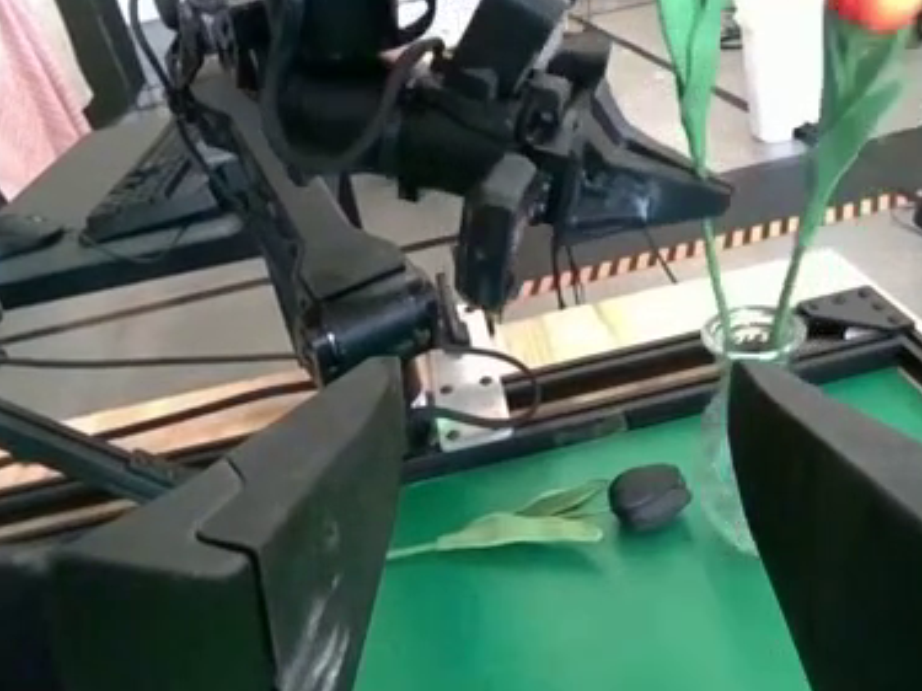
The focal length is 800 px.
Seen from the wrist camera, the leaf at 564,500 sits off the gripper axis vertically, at 256 mm down.
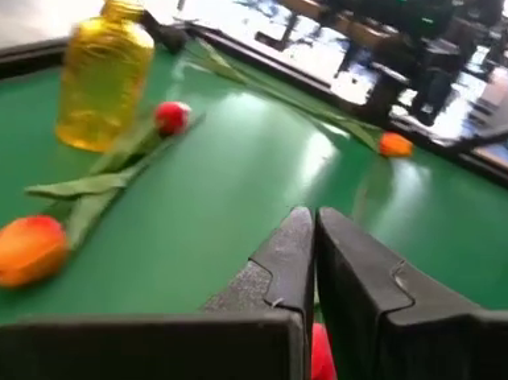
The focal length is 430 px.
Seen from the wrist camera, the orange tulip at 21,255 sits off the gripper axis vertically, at 72 mm down.
